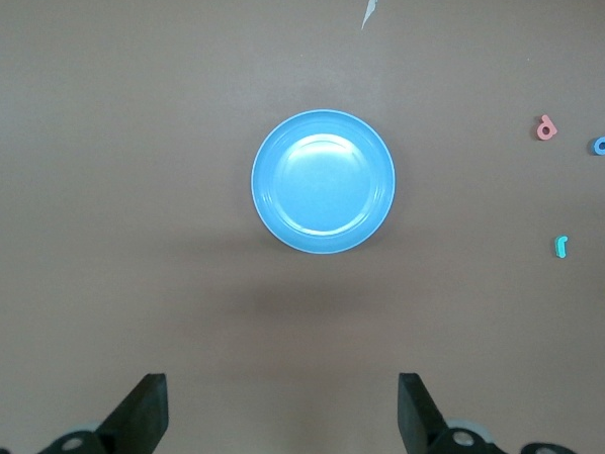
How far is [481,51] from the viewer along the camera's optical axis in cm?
53.0

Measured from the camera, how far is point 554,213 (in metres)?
0.571

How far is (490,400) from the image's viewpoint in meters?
0.620

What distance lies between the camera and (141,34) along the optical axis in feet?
1.717

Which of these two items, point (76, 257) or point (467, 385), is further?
point (467, 385)

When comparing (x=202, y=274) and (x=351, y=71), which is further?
(x=202, y=274)

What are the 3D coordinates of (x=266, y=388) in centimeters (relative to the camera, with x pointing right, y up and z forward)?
(-5.6, -25.5, 61.1)

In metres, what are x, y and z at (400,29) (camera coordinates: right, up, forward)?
(0.131, 0.264, 0.525)

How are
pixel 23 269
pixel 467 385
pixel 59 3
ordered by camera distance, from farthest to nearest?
pixel 467 385, pixel 23 269, pixel 59 3

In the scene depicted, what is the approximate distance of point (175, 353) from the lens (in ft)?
1.971

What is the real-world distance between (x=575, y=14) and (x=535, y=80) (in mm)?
94

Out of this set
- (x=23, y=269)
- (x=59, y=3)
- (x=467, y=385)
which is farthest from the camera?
(x=467, y=385)

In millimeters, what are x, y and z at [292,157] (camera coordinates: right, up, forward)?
(-13, 97, 548)

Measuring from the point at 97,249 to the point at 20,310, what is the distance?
156 mm

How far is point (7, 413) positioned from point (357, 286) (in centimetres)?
58.4

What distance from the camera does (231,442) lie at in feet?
2.059

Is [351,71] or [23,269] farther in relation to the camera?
[23,269]

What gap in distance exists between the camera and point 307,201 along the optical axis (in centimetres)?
55.9

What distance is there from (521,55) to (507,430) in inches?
22.86

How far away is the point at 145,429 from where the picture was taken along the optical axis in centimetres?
13.2

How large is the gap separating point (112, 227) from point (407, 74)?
1.534 ft

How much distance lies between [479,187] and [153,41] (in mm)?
493

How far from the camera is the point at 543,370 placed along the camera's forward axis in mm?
613
